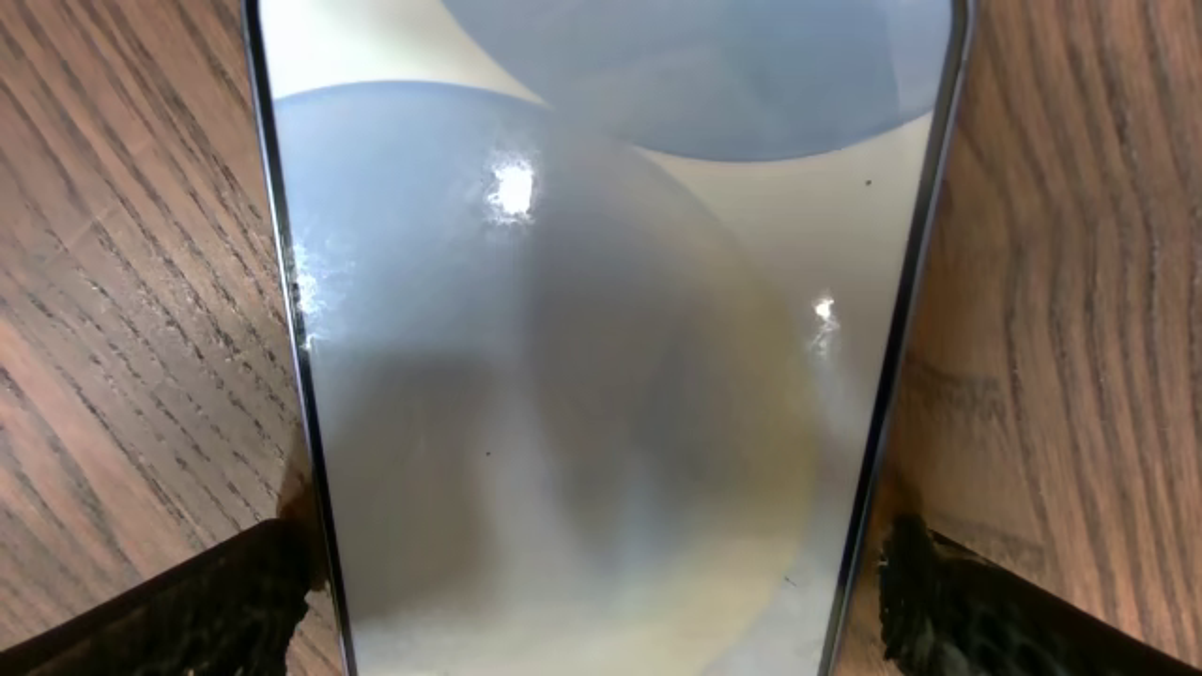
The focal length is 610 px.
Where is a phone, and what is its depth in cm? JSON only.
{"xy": [603, 190], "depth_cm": 7.1}
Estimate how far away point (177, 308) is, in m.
0.084
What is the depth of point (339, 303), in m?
0.077
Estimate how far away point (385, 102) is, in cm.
6.8
